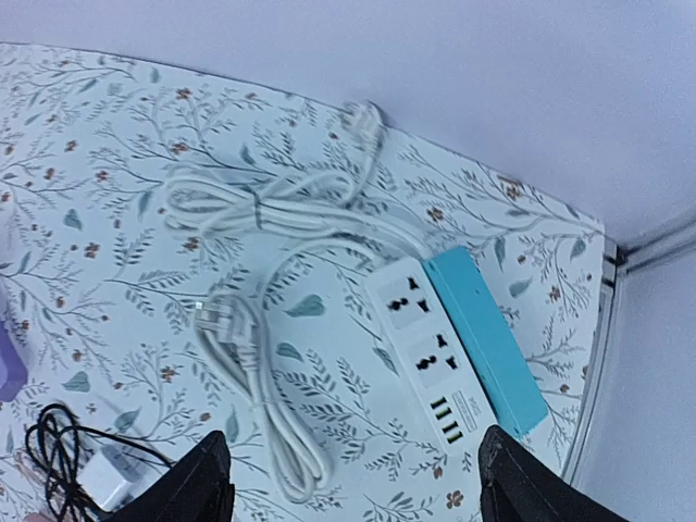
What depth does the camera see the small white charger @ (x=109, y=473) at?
21.8cm

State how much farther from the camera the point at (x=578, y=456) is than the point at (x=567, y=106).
5.4cm

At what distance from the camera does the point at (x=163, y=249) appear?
30.3cm

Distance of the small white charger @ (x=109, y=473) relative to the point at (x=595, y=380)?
46.9cm

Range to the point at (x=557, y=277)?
32.8cm

